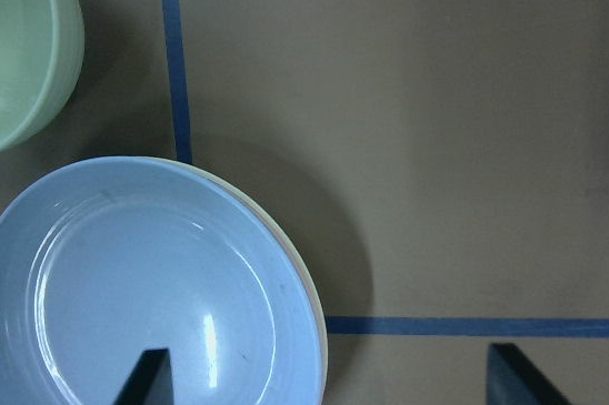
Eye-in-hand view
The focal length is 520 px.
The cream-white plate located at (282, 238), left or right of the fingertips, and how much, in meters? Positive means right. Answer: -0.015
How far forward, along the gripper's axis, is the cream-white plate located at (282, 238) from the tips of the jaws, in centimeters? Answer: 10.7
